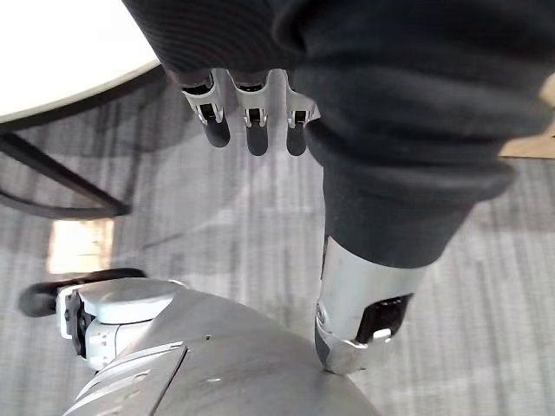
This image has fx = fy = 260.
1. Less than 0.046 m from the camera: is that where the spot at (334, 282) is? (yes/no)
No.
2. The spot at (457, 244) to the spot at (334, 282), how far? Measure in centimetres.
70.9 cm.
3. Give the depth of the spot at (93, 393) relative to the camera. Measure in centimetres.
16.4 cm.
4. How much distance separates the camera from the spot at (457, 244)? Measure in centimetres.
65.7 cm.
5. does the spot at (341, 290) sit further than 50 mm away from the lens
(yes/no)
Yes.
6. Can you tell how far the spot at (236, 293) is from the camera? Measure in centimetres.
56.5 cm.
